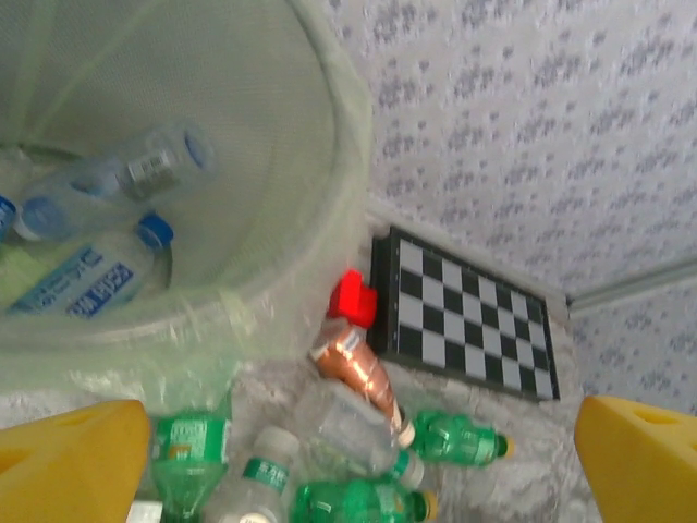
Q1. Which is the more faraway one, the bin at (273, 142) or the point at (109, 192)?
A: the point at (109, 192)
B: the bin at (273, 142)
A1. A

Q2. Which is the more faraway one, the point at (109, 355) or the point at (660, 264)?
A: the point at (660, 264)
B: the point at (109, 355)
A2. A

Q3. Which is the more faraway one, the point at (52, 469) or the point at (398, 81)?
A: the point at (398, 81)
B: the point at (52, 469)
A3. A

Q4. Which is the more faraway one, the point at (672, 366) or the point at (53, 288)?
A: the point at (53, 288)
B: the point at (672, 366)
A4. B

Q5. what is distance between the bin at (273, 142) and the point at (109, 192)
A: 142 millimetres
B: 14 millimetres
C: 31 millimetres
D: 66 millimetres
A5. A

